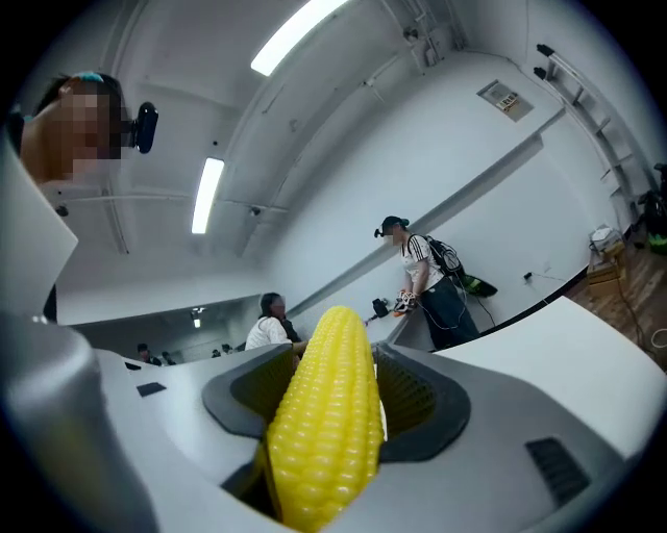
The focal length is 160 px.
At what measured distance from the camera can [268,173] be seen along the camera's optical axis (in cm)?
220.3

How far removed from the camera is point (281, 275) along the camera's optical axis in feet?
10.24

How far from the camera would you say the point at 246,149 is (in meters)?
1.69

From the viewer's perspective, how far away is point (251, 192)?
2.35 meters

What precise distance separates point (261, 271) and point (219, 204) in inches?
74.06

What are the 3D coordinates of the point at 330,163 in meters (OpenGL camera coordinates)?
(-0.050, 1.542, -2.144)

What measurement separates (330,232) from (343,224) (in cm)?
24.4

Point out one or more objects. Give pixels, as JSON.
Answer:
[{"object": "corn cob", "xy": [327, 417]}]

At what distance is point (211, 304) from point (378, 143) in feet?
12.95

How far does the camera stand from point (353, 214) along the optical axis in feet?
6.58

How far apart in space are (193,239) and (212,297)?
3.980ft

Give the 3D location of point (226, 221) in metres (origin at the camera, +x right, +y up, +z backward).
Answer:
(-2.016, 0.833, -2.565)

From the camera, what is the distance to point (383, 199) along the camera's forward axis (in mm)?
1749

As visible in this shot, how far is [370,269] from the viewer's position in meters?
2.03

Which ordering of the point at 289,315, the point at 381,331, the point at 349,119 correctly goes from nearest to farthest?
the point at 381,331 < the point at 349,119 < the point at 289,315

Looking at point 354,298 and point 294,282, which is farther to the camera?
point 294,282

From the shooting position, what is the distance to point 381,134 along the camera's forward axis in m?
1.62

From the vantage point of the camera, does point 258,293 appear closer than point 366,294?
No
